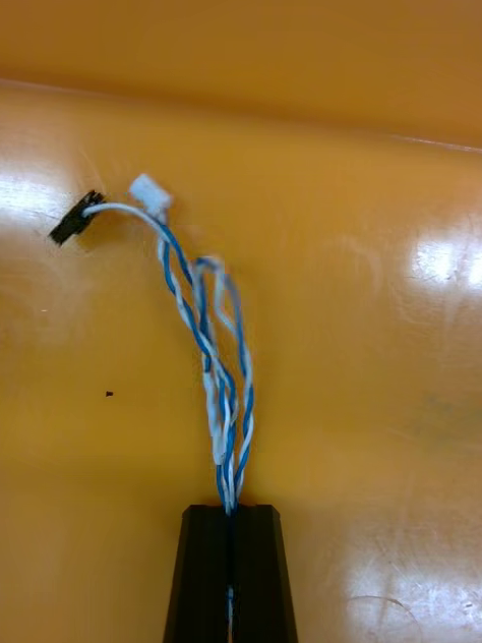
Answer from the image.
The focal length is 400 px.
The camera sees point (388, 425) at a depth of 10 cm.
The camera sees point (367, 274) at a depth of 10 cm.
The camera sees point (253, 209) at a depth of 9 cm.
The camera sees point (115, 621) at a depth of 11 cm.
The camera sees point (103, 327) at a depth of 10 cm.
The camera sees point (211, 422) at a depth of 10 cm.
From where the picture was taken, point (388, 526) is about 11 cm away.
